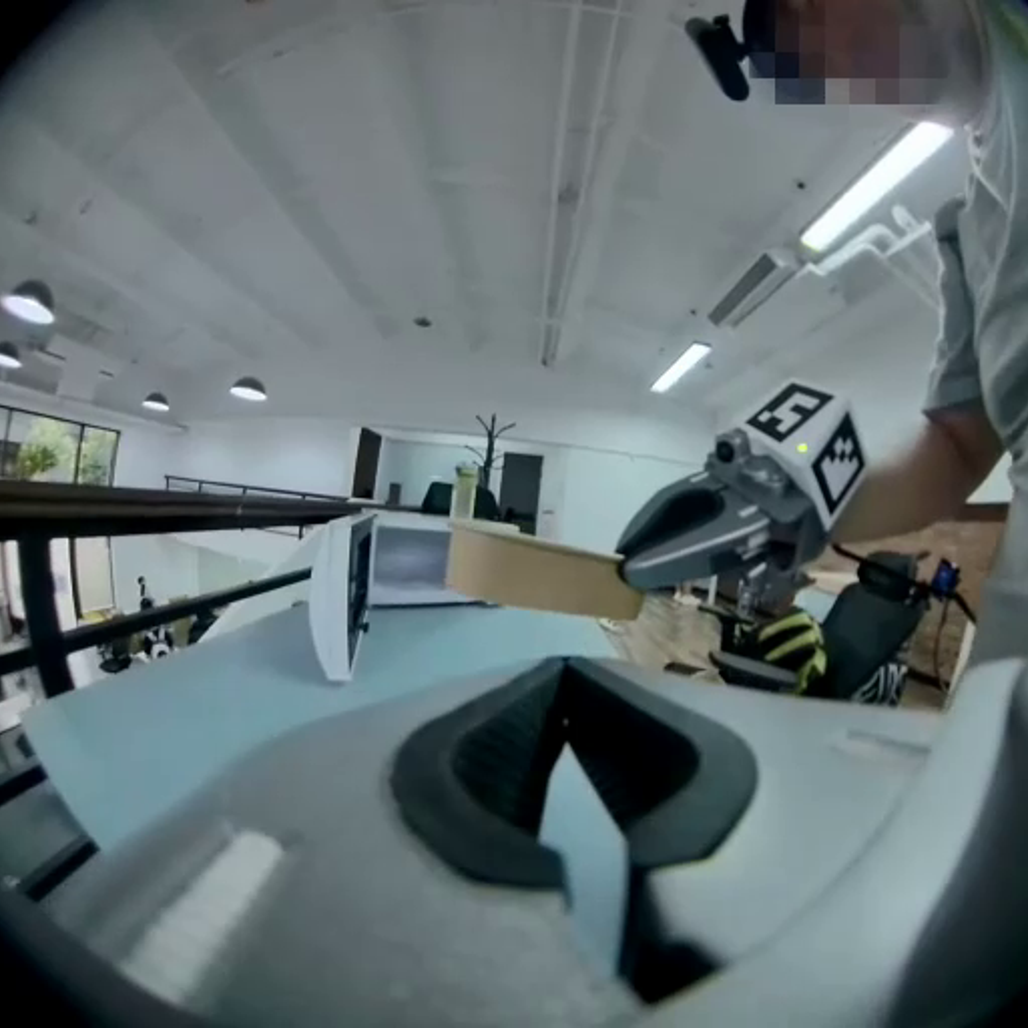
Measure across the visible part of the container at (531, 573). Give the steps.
True span ≈ 4.5 cm
Opposite edges: (534, 609), (551, 542)
Apparent span = √((551 − 534)² + (609 − 542)²) = 69 px
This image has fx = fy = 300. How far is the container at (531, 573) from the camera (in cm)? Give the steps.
Distance = focal length × true span / apparent span = 300 × 4.5 / 69 = 19.6 cm
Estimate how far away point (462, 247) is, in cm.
262.5
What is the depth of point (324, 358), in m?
4.385
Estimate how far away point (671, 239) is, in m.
2.134
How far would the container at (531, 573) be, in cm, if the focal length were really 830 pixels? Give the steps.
Distance = focal length × true span / apparent span = 830 × 4.5 / 69 = 54.1 cm
